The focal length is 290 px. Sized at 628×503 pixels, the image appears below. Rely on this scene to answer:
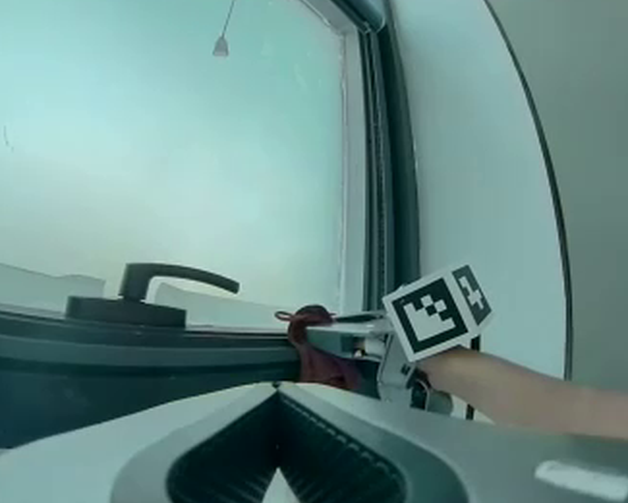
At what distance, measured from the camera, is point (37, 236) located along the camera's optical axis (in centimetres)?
20.4

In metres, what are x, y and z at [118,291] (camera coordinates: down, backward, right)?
(0.043, -0.259, -0.199)

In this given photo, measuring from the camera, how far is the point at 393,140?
0.621 meters

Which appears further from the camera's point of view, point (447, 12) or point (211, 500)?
point (447, 12)

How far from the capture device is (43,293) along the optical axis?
0.665ft

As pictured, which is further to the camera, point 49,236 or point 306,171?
point 306,171

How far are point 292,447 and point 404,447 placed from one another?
45 millimetres

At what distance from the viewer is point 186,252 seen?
1.076 ft

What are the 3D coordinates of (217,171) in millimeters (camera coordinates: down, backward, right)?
(-112, -379, -131)

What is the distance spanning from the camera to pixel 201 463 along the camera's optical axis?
0.065 metres

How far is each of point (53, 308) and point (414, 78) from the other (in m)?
0.845

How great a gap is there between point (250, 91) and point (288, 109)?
91 mm

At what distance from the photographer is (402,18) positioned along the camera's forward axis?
74.1 cm

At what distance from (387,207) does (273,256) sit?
0.832 feet

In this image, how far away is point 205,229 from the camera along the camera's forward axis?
0.353m

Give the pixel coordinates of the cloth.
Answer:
(319, 368)

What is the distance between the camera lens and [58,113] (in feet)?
0.740

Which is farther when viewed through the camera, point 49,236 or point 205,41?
point 205,41
